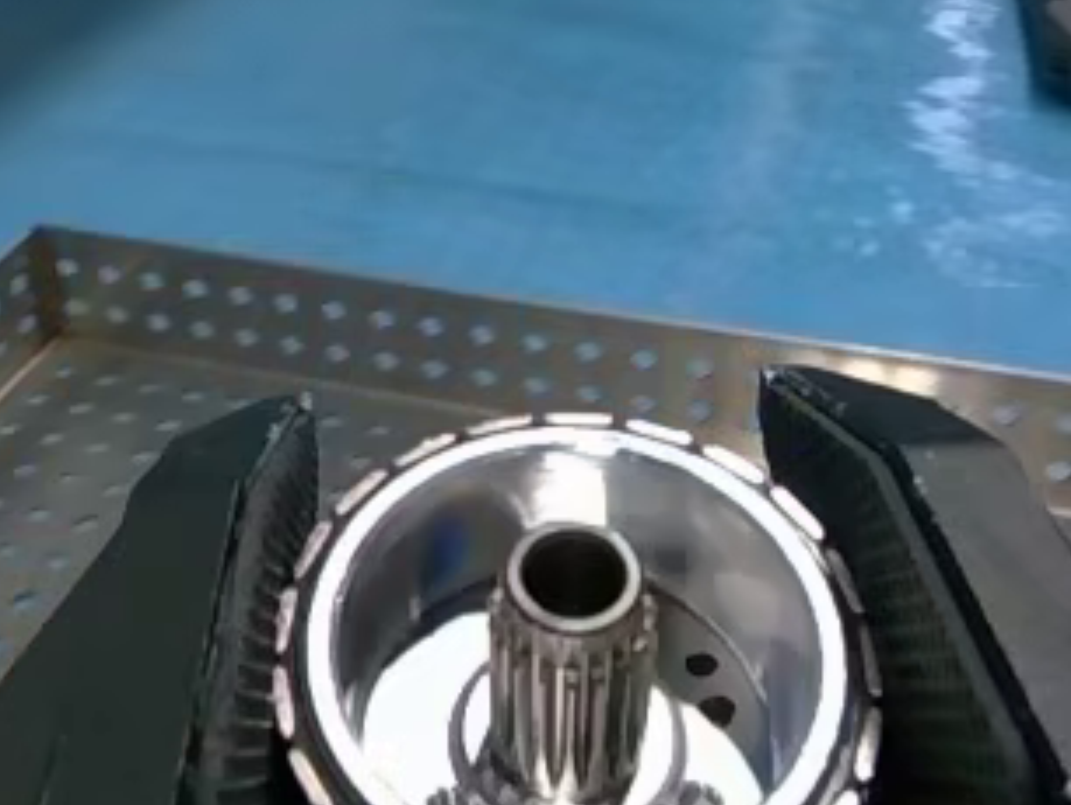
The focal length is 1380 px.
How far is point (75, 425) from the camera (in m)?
0.39
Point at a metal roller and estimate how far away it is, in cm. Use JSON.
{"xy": [582, 722], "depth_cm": 7.4}
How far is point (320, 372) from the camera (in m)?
0.39
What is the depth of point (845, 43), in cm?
57.6
